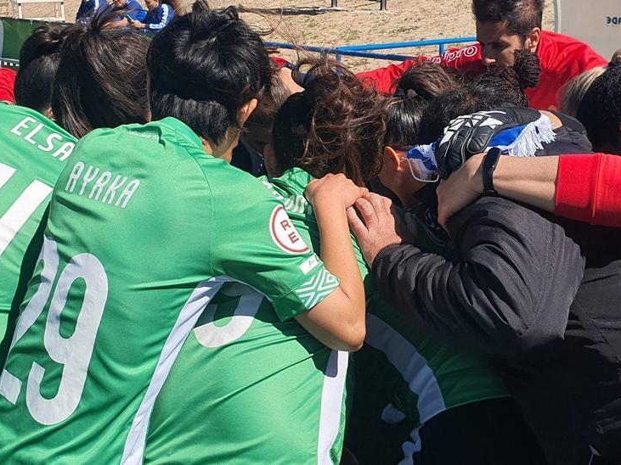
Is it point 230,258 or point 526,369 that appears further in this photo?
point 526,369

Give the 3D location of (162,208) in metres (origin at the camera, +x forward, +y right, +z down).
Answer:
(1.81, -0.30, -0.05)

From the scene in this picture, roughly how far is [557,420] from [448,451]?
1.20ft

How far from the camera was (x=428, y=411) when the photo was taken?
2464 mm

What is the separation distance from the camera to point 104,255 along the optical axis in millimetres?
1829

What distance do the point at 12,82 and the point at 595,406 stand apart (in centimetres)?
304

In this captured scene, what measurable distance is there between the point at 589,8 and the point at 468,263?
1016 cm

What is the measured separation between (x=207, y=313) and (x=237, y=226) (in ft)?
0.89

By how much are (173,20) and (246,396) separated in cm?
99

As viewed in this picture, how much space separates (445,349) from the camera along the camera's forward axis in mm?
2438

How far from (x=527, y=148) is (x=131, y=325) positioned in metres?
1.07

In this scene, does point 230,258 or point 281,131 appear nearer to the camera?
point 230,258

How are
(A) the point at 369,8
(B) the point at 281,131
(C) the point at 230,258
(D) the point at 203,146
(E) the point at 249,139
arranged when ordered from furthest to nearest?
(A) the point at 369,8 > (E) the point at 249,139 > (B) the point at 281,131 > (D) the point at 203,146 > (C) the point at 230,258

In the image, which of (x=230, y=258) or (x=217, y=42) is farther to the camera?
(x=217, y=42)

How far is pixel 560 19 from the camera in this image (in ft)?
37.9

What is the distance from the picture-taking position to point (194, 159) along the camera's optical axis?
1879 mm

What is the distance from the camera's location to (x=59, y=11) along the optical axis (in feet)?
76.3

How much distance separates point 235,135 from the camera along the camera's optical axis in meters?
2.24

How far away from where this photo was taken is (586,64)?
4.32 m

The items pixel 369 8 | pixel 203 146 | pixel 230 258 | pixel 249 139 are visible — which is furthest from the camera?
pixel 369 8

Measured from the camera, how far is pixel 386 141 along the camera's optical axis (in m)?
2.58

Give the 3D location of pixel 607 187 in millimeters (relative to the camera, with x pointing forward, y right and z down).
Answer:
(1932, 674, -101)

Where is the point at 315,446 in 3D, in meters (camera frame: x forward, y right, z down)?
(2.02, 0.01, 0.50)
